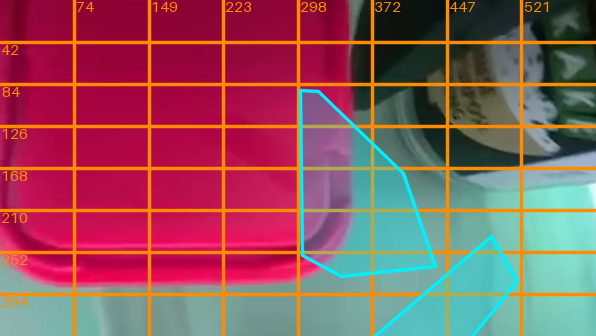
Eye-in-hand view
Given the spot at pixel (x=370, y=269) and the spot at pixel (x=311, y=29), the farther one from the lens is the spot at pixel (x=370, y=269).
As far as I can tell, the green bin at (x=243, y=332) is 5 inches from the camera.
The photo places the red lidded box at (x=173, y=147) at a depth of 3 inches.
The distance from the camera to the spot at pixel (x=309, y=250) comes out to 3 inches.
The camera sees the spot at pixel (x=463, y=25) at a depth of 3 inches.
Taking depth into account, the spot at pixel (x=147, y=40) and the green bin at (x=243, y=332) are 4 inches apart.
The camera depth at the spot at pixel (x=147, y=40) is 3 inches.
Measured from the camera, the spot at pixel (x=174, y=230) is 3 inches away.
